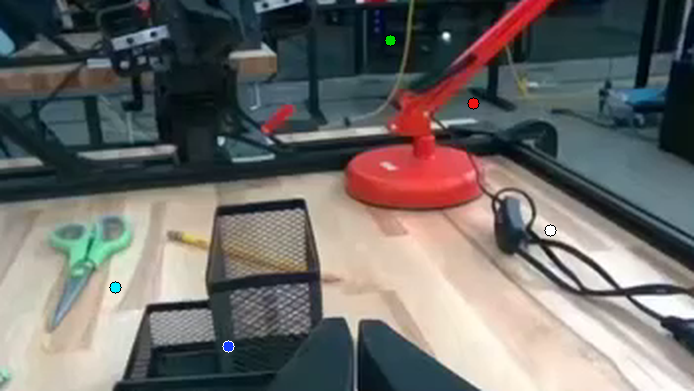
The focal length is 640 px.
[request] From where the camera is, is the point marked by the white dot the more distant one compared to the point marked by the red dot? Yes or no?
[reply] No.
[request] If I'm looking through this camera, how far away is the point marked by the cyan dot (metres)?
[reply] Approx. 0.50 metres.
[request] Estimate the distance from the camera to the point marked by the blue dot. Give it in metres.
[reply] Approx. 0.30 metres.
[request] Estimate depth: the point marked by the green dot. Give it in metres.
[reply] Approx. 4.76 metres.
